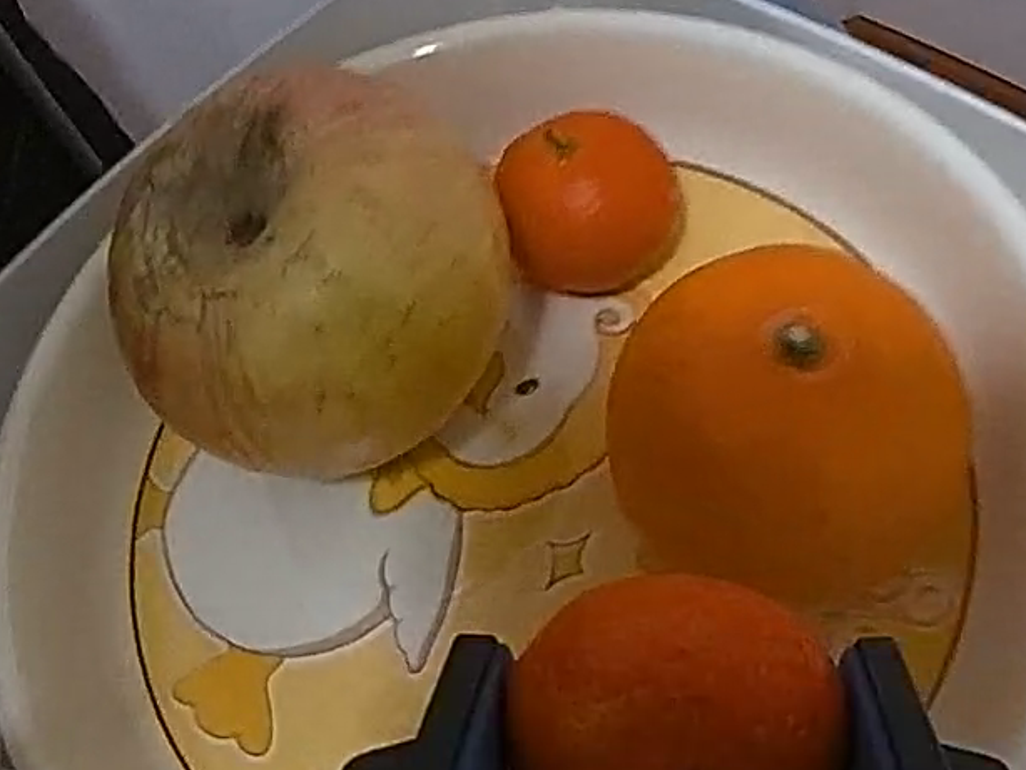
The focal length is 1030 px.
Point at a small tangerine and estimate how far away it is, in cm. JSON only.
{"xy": [585, 199], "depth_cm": 18.0}
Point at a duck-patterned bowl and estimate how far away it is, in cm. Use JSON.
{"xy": [1016, 274], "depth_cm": 16.3}
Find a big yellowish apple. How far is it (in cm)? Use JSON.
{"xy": [306, 274], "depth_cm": 13.7}
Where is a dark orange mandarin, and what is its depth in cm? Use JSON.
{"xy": [677, 734], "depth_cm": 9.8}
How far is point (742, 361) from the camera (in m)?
0.139
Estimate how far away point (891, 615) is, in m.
0.162
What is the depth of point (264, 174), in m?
0.143
